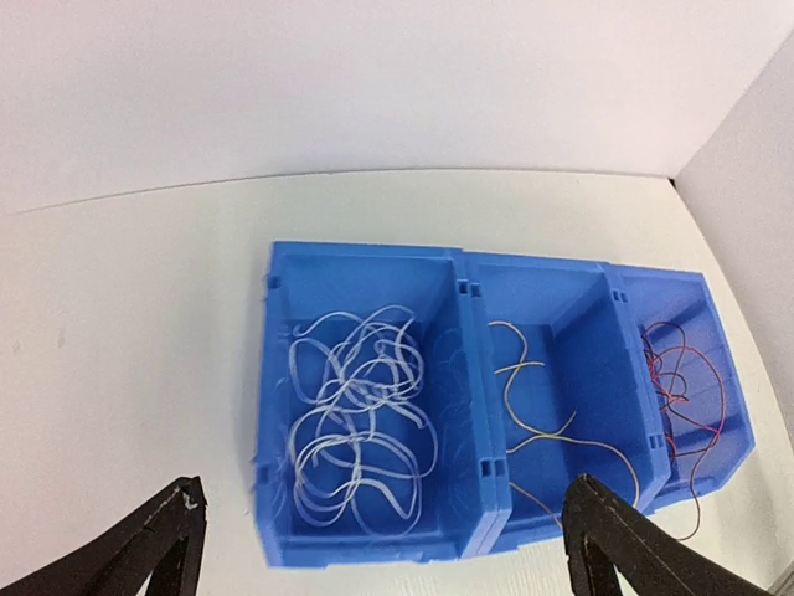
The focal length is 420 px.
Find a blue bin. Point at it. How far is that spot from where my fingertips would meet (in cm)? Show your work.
Where the fingertips would meet: at (383, 509), depth ≈ 9.3 cm
Blue bin: at (315, 279), depth ≈ 34.7 cm
Ahead = object depth - fingertip depth = 34.7 - 9.3 = 25.4 cm
Right of the fingertips ≈ -5.7 cm
Down from the fingertips ≈ -6.2 cm
Distance = √(ahead² + right² + down²) = √(25.4² + (-5.7)² + (-6.2)²) = 26.8 cm
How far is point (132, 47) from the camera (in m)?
0.298
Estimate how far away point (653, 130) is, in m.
0.548
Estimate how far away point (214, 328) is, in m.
0.389
